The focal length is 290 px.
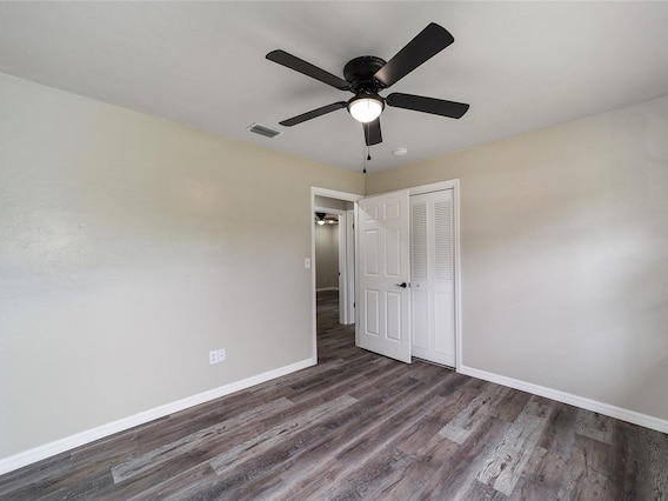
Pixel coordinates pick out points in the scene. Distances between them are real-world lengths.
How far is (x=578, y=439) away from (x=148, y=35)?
12.4 ft

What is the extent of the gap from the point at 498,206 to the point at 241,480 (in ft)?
10.5

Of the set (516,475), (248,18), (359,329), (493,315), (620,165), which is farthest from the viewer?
(359,329)

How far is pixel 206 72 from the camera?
189 cm

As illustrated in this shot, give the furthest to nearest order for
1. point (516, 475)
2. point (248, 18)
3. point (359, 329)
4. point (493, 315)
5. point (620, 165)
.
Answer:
1. point (359, 329)
2. point (493, 315)
3. point (620, 165)
4. point (516, 475)
5. point (248, 18)

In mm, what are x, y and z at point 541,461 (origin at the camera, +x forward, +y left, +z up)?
(1855, -1367, -1387)

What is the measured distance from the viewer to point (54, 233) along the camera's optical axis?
2079 mm

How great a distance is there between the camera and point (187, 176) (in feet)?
8.71

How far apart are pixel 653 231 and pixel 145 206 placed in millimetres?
4049

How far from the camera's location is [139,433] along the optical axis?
7.45ft

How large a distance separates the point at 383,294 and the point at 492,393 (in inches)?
62.6

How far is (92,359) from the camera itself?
2199 millimetres

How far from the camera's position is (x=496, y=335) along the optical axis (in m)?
2.98

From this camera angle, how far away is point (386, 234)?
379 centimetres

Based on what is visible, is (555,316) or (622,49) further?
(555,316)

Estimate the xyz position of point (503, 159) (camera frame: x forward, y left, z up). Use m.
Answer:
(2.93, -1.76, 0.94)

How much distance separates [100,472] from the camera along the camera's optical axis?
6.18ft

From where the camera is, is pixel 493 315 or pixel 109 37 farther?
pixel 493 315

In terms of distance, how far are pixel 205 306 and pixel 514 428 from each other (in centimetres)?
280

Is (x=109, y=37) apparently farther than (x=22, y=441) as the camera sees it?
No

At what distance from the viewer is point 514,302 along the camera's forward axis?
2.86m

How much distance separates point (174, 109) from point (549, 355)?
3.94 m

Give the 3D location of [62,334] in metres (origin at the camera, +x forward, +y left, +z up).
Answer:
(2.10, 1.92, -0.60)
